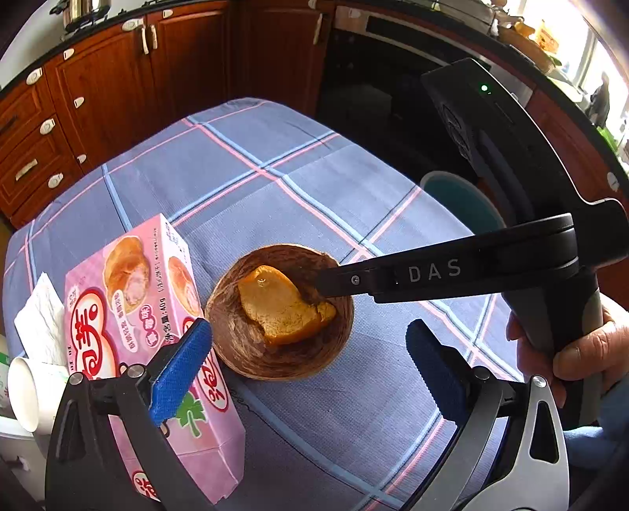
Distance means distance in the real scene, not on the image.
Straight-line distance, the spot at pixel <221, 258> to the spot at pixel <481, 305>: 27.8 centimeters.
The depth of the spot at pixel <198, 151> exceeds that of the spot at pixel <512, 198> by 21.4 centimeters.
Comparing how far the spot at pixel <306, 175> and the spot at pixel <325, 304> are from the camera, the nearer is the spot at pixel <325, 304>.
Of the spot at pixel <263, 408> and the spot at pixel <221, 258>, the one farther from the camera is the spot at pixel <221, 258>.
The range from the camera to the spot at pixel <481, 305> is 21.8 centimeters.
distance from the spot at pixel <263, 408> to the spot at pixel <512, 198> is roughly 19.5 centimeters
